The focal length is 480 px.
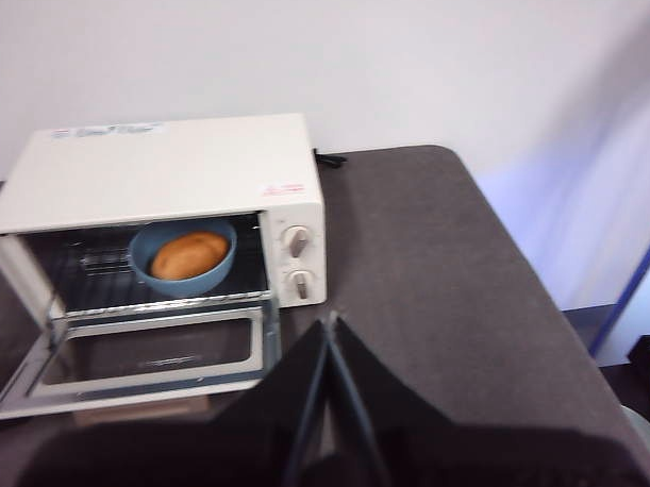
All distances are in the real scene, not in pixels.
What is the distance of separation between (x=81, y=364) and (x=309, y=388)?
61.4 cm

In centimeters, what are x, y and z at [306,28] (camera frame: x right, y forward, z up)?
(-3.0, 78.8, 35.5)

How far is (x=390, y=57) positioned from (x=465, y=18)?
5.51 inches

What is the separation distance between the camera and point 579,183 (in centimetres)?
116.4

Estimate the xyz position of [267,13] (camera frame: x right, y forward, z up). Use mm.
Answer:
(-91, 761, 366)

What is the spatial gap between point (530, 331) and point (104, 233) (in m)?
0.600

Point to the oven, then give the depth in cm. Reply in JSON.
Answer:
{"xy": [165, 155], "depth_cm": 59.2}

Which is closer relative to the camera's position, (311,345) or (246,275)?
(311,345)

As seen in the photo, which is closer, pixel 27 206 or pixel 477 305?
pixel 27 206

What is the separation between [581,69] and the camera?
935 mm

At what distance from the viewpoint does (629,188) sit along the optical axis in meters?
1.208

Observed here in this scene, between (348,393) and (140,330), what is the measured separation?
24.21 inches

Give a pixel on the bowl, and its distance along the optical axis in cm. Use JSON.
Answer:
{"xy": [219, 274], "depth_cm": 59.0}

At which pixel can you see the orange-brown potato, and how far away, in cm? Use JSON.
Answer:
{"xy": [187, 255], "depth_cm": 57.3}

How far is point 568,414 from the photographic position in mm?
568

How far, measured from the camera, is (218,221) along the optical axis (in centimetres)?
60.5

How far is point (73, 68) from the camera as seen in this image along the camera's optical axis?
30.51 inches

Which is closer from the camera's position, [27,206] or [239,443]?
[239,443]

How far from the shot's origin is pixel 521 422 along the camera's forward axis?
0.560 metres

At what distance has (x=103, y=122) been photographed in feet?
2.784
